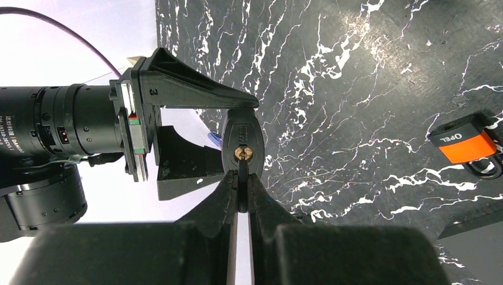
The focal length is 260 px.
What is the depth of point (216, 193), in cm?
10.4
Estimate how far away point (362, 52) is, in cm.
32.7
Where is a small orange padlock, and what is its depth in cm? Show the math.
Location: (465, 143)
Edge pixels: (449, 123), (494, 178)
Apparent size = sqrt((494 - 449)**2 + (178 - 123)**2) = 71 px
Real size ~ 7.4 cm
Distance = focal length * real size / apparent size = 260 * 7.4 / 71 = 27.1 cm
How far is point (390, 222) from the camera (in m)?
0.43
